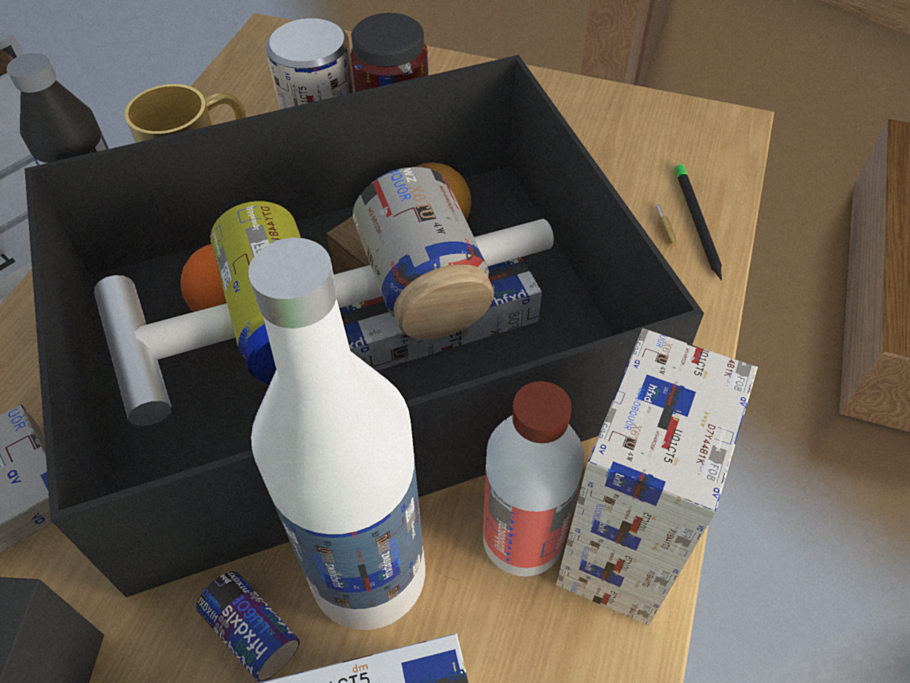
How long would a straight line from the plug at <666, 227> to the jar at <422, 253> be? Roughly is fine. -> approx 273 millimetres
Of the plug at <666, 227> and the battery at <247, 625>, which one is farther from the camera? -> The plug.
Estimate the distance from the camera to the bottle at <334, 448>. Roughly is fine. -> The depth is 349 millimetres.
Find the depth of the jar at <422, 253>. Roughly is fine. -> 542 millimetres from the camera.
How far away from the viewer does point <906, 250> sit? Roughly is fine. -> I'd say 1663 millimetres.
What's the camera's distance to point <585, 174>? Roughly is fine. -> It's about 611 millimetres away.
